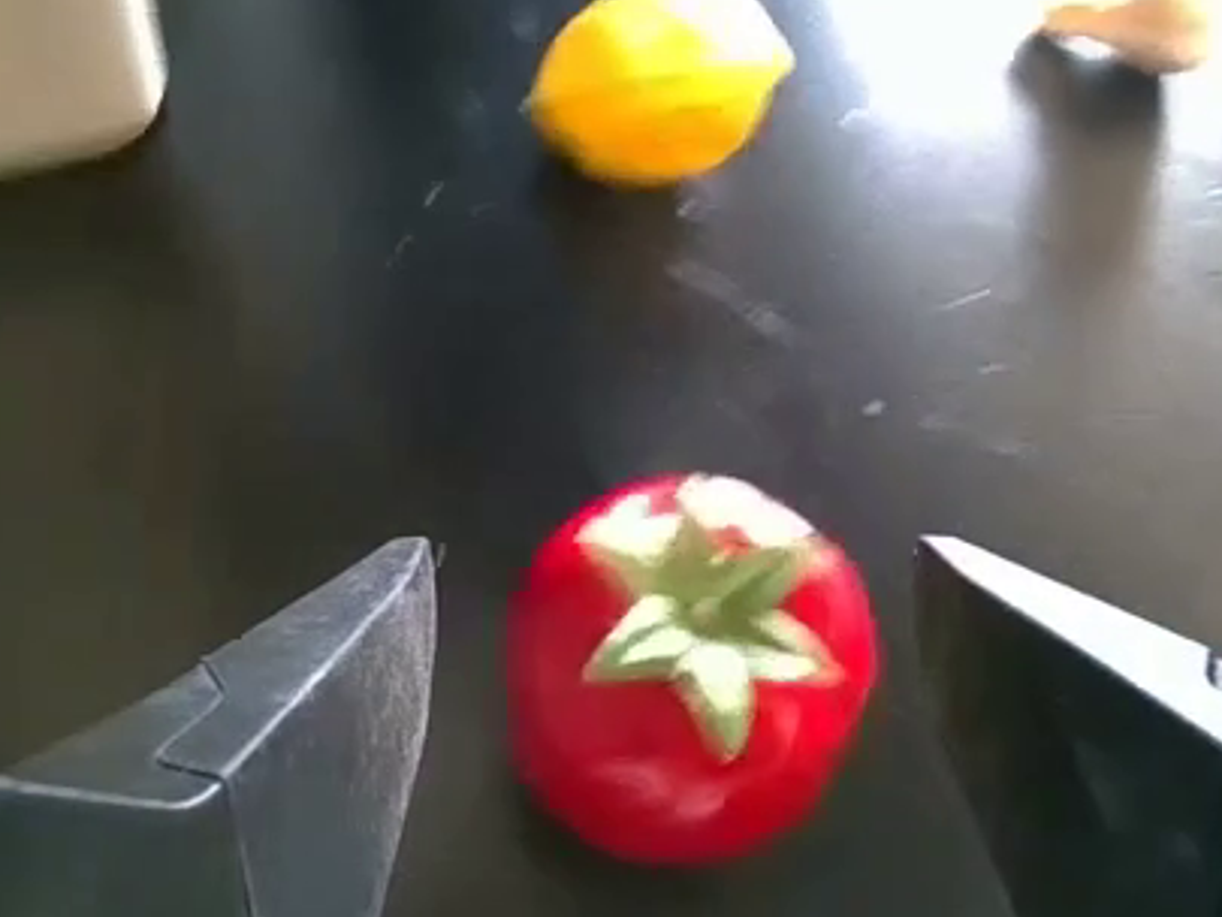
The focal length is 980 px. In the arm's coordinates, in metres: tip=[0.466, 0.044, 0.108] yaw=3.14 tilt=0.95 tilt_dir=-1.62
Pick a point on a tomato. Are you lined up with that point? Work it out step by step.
Tomato: pixel (692, 659)
Spot straight below the gripper: (642, 717)
Offset right in the image ≈ 0.007 m
Offset up in the image ≈ 0.008 m
Image right, in the arm's axes = (cos(yaw), sin(yaw)) = (cos(3.14), sin(3.14)) = (-1.000, 0.002)
Image up, in the arm's axes = (-sin(yaw), cos(yaw)) = (-0.002, -1.000)
Move = offset right × image right + offset up × image up = 0.007 × (-1.000, 0.002) + 0.008 × (-0.002, -1.000) = (-0.007, -0.008) m
Goal = tip + move = (0.466, 0.044) + (-0.007, -0.008) = (0.459, 0.036) m
Length of the move = √((-0.007)² + (-0.008)²) = 0.011 m
Lined up (within 0.02 m)? 0.011 < 0.02, so yes
